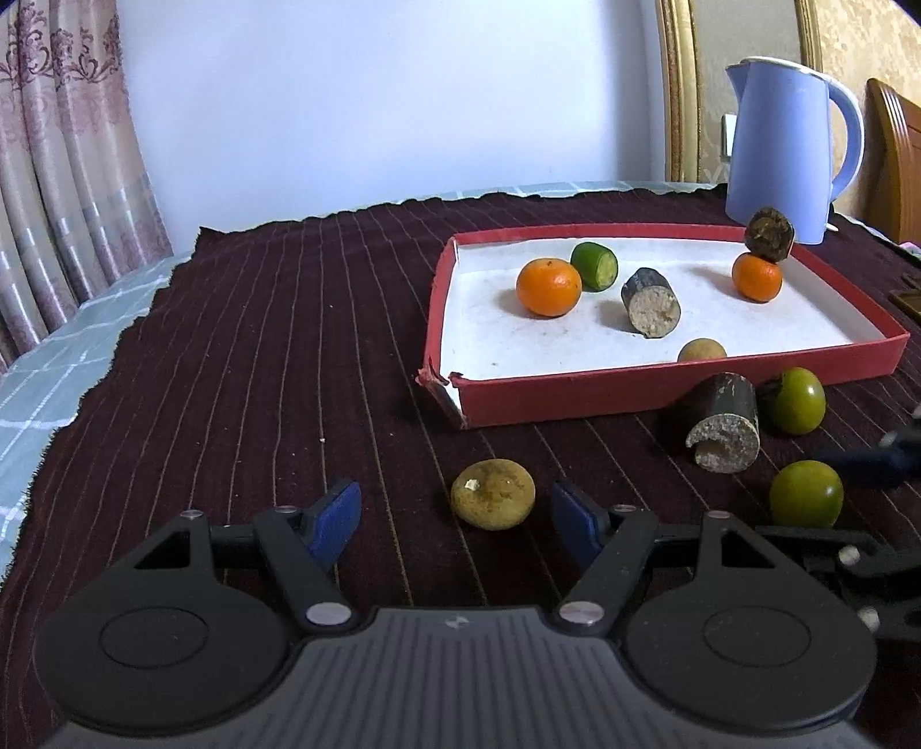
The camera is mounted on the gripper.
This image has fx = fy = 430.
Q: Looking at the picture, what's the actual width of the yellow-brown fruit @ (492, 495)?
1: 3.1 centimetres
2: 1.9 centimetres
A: 1: 3.1 centimetres
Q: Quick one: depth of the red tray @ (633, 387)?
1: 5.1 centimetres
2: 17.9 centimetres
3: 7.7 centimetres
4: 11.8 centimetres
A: 2: 17.9 centimetres
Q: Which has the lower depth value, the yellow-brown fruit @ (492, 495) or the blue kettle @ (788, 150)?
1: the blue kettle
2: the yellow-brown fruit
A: 2: the yellow-brown fruit
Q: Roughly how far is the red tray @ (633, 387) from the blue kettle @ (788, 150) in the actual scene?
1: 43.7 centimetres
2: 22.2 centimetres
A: 1: 43.7 centimetres
